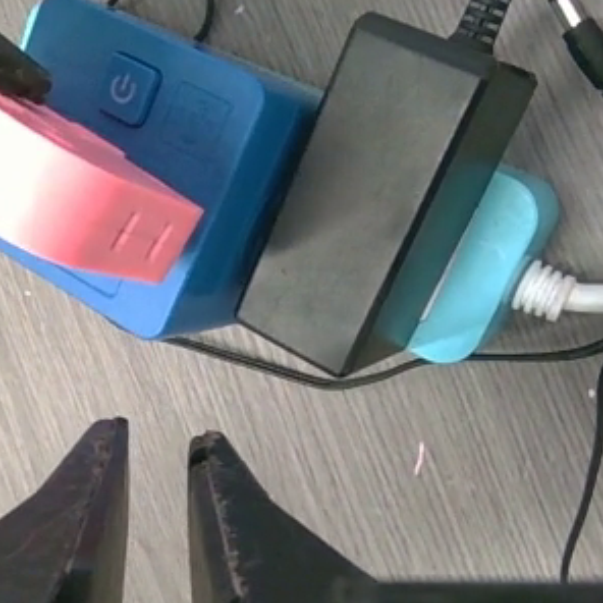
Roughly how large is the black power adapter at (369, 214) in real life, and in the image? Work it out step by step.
Real size ≈ 7.0 cm
Edges: (302, 356), (455, 35)
Size in the image = √((455 - 302)² + (356 - 35)²) = 356 px
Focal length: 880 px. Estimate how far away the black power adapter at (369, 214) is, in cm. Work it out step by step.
Depth = focal length · real size / size in the image = 880 · 7.0 / 356 = 17.3 cm
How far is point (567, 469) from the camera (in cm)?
23.6
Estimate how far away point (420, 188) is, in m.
0.171
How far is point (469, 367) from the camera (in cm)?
24.5
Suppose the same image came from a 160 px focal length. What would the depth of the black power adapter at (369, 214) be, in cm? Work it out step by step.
Depth = focal length · real size / size in the image = 160 · 7.0 / 356 = 3.1 cm
